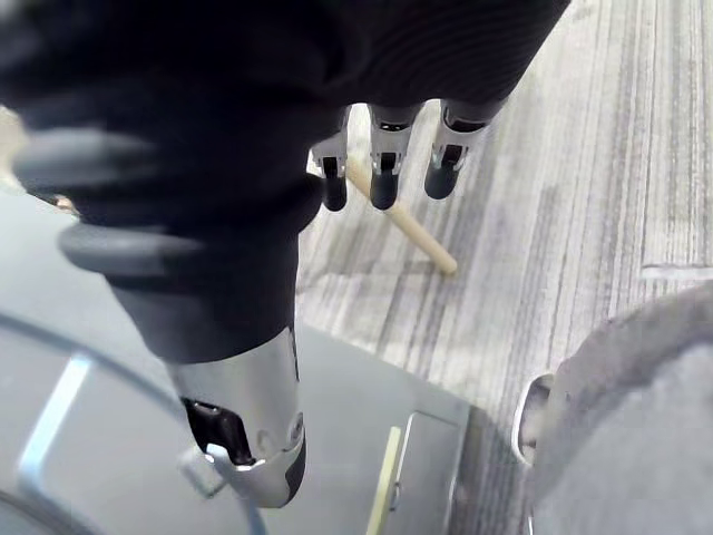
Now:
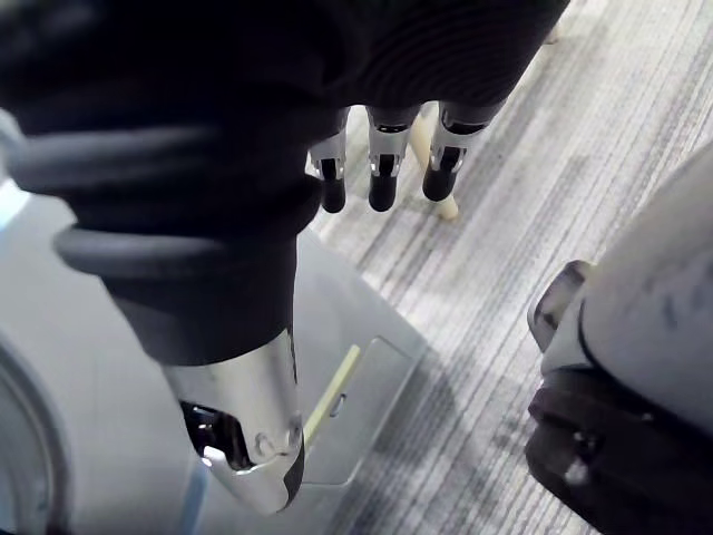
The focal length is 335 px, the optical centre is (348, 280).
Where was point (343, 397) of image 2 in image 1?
[398, 486]
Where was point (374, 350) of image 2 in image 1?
[416, 427]
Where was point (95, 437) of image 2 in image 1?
out of view
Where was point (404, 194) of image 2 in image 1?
[403, 261]
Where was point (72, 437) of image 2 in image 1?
out of view
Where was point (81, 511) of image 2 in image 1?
out of view
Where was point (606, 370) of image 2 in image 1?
moved
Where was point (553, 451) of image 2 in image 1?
moved
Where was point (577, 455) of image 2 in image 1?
moved
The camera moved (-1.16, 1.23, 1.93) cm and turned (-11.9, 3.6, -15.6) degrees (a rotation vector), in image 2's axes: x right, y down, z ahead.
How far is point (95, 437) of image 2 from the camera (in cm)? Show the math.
Match in image 1: out of view, so can't triangulate
Depth ≈ 18.2 cm
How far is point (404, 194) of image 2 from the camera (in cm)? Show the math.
Match in image 1: (403, 261)
Lens distortion: small
With the camera's turn undone = (403, 261) rotated by (11.9, -3.6, 15.6) degrees = (396, 204)
Disparity in y = 204 − 194 = 10 px
Pixels from centre = 204 − 280 = -76 px
Depth = (focal length × move down − pixels from centre × move ahead) / disparity = (335 × 1.23 − (-76) × 1.93) / 10 = (412.05 − (-146.68)) / 10 = 558.73 / 10 = 55.9 cm
